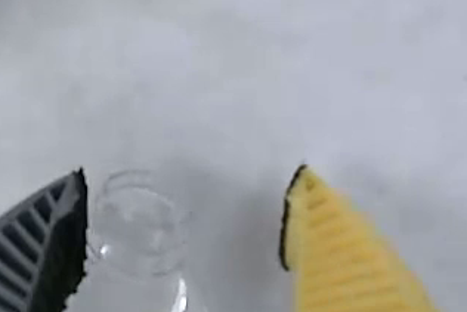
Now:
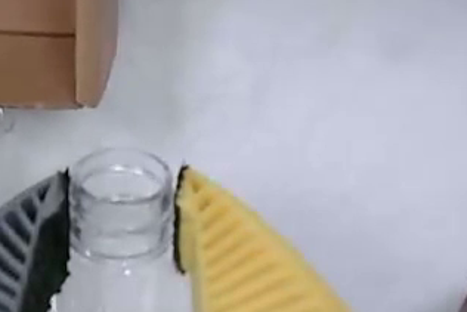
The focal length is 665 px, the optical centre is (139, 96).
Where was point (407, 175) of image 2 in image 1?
out of view
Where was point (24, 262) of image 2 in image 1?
on the gripper
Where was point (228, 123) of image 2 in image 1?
out of view
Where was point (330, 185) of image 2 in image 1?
out of view
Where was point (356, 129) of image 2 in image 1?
out of view
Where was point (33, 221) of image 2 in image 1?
on the gripper
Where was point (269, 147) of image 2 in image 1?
out of view
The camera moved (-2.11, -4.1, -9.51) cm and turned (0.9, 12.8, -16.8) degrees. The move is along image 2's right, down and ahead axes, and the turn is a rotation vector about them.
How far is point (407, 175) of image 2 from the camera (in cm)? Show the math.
Match in image 1: out of view, so can't triangulate
Depth by eye ≈ 22.4 cm
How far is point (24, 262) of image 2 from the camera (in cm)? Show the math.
Match in image 1: it moves with the camera, so can't triangulate
Depth by eye ≈ 10.6 cm
